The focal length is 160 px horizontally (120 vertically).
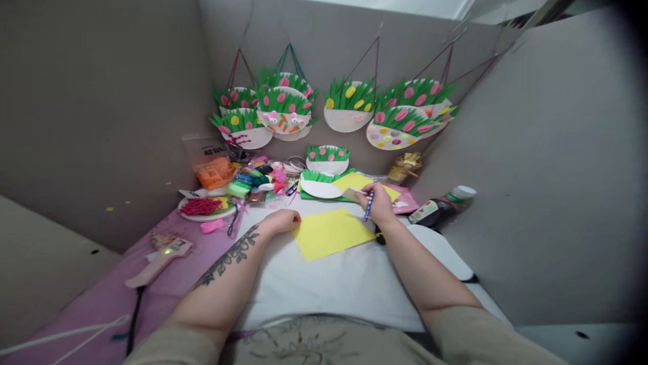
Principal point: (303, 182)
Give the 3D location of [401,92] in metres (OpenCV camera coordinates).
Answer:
(0.283, -0.345, 0.460)

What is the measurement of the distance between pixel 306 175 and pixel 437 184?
45.7 centimetres

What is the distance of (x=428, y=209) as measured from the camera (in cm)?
46.0

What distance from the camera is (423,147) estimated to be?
0.603 m

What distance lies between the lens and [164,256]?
0.319m

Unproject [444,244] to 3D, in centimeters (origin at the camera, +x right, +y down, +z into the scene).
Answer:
(38.7, 22.5, 43.7)

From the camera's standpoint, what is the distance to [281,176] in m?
0.558

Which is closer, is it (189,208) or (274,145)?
(189,208)

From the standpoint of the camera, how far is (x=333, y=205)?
0.559m

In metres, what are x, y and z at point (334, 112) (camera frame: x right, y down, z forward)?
(0.094, -0.278, 0.475)

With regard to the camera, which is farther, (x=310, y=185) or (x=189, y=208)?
(x=310, y=185)

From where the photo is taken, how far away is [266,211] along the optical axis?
495mm

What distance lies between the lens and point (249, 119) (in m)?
0.526

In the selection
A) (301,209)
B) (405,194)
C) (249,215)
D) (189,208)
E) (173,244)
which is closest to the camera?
(173,244)

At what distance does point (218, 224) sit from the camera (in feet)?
1.346

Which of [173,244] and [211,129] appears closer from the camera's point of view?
[173,244]

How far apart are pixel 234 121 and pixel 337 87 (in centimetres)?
33.3

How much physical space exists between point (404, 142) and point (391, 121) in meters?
0.103

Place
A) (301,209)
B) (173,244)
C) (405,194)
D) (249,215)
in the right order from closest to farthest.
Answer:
(173,244), (249,215), (301,209), (405,194)

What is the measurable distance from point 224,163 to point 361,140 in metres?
0.526

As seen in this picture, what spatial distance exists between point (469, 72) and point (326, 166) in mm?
513

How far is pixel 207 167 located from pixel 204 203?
0.160 meters

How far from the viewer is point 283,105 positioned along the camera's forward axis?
498 mm
